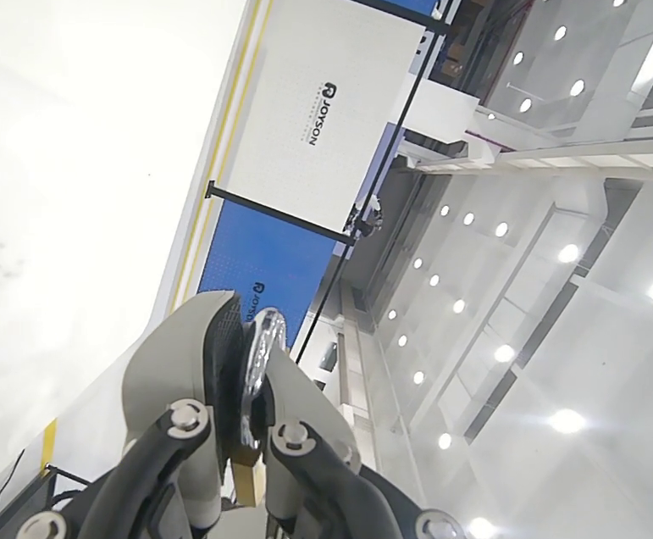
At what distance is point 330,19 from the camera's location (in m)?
2.71

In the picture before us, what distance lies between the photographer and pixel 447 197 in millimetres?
7886

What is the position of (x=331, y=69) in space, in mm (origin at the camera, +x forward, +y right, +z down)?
(2778, 20, -1243)

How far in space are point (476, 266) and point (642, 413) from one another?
3.18m

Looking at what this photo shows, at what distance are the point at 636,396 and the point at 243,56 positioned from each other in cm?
456.8

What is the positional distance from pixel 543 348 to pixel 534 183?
2.42 metres

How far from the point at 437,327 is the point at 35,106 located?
715.7cm

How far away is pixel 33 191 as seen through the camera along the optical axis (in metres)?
0.23

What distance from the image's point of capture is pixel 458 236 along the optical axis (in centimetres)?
742.9

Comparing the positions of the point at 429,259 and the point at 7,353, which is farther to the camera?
the point at 429,259

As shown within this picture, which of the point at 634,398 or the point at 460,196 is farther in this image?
the point at 460,196

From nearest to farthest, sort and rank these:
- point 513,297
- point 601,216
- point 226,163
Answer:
point 226,163, point 601,216, point 513,297

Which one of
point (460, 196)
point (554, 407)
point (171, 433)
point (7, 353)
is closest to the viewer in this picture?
point (171, 433)

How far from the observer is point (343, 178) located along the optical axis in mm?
2937

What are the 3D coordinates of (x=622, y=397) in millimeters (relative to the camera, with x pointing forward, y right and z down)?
(4229, 2897, 1256)

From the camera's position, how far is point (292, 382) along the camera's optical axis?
0.12 m

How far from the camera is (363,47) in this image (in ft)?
8.98

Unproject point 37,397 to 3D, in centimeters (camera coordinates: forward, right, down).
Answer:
(33.3, -27.6, 11.9)

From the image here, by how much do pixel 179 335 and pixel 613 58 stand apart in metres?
6.46

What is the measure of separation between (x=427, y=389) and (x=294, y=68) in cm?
525.4

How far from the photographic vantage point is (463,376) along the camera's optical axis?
6070 mm

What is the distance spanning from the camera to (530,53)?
6.62 meters

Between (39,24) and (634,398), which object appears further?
(634,398)
